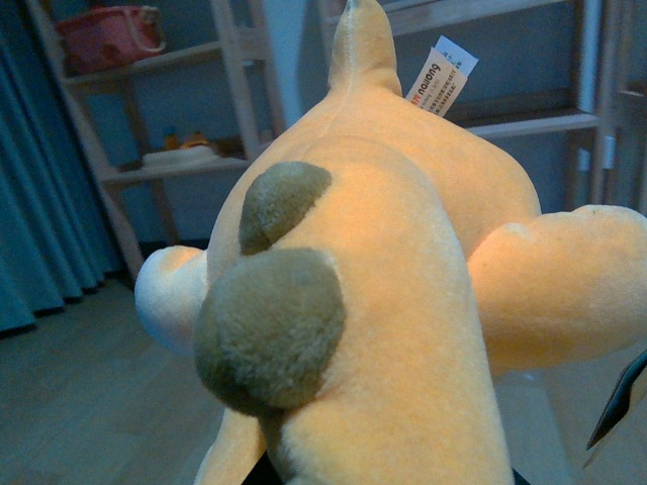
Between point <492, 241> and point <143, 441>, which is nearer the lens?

Point <492, 241>

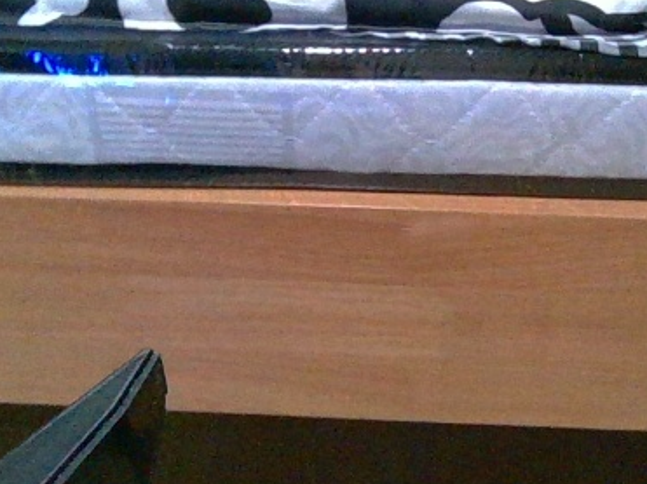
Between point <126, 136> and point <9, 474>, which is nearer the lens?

Point <9, 474>

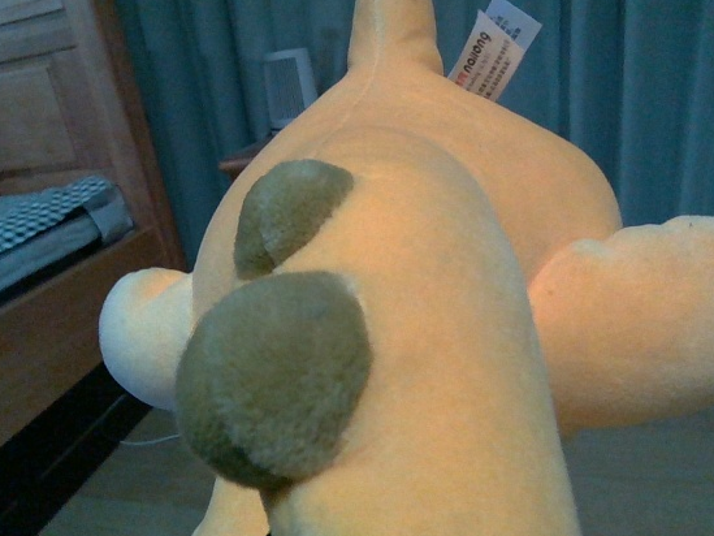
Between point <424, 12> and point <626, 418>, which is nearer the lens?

Point <626, 418>

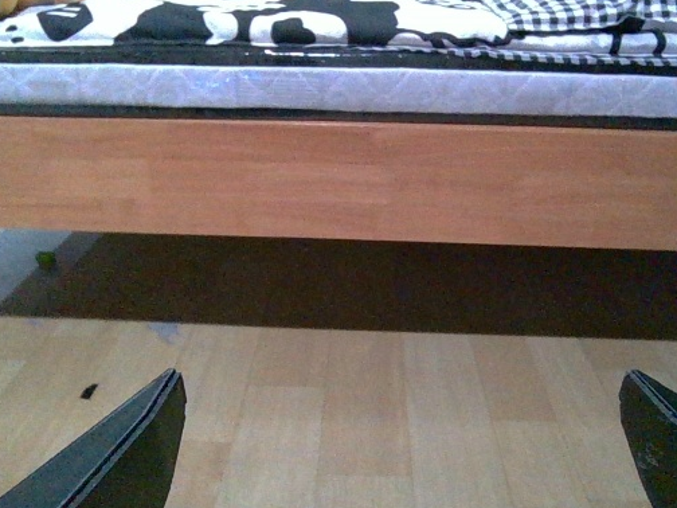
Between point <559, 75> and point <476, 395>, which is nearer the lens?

Point <559, 75>

